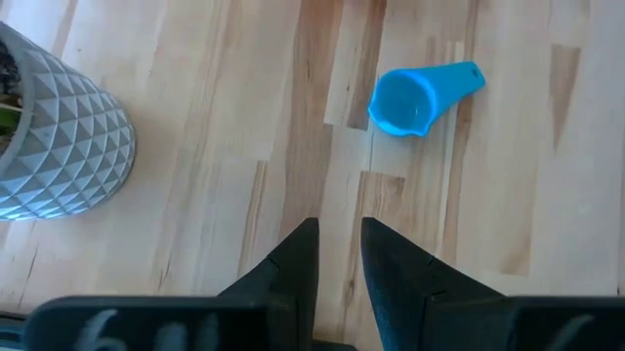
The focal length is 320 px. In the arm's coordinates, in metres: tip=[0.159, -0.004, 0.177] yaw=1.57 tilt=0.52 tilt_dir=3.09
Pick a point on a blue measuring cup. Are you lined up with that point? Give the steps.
Blue measuring cup: pixel (417, 93)
Where the gripper would land: (320, 232)
Gap right in the picture: about 0.089 m
Gap up in the picture: about 0.127 m
Picture right, in the arm's axes = (cos(yaw), sin(yaw)) = (cos(1.57), sin(1.57)) = (0.001, 1.000)
Picture up, in the arm's axes = (-sin(yaw), cos(yaw)) = (-1.000, 0.001)
Move = gap right * picture right + gap up * picture up = 0.089 * (0.001, 1.000) + 0.127 * (-1.000, 0.001) = (-0.127, 0.089) m
New position = tip + move = (0.159, -0.004) + (-0.127, 0.089) = (0.032, 0.085) m
Distance to move = sqrt((-0.127)^2 + 0.089^2) = 0.155 m
Lined up (within 0.02 m)? 0.155 >= 0.02, so no
